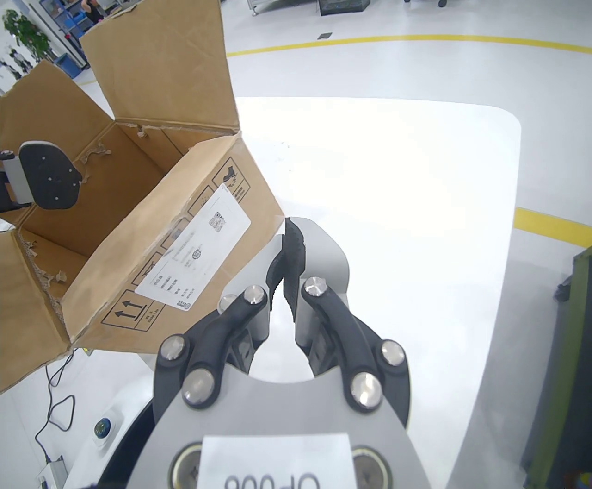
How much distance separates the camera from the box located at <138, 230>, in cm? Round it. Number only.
21
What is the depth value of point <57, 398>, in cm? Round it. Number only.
104
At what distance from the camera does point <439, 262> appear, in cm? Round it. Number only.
25
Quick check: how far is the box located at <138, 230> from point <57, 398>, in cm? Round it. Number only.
157
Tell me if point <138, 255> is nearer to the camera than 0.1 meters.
nope
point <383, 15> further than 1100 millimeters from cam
yep
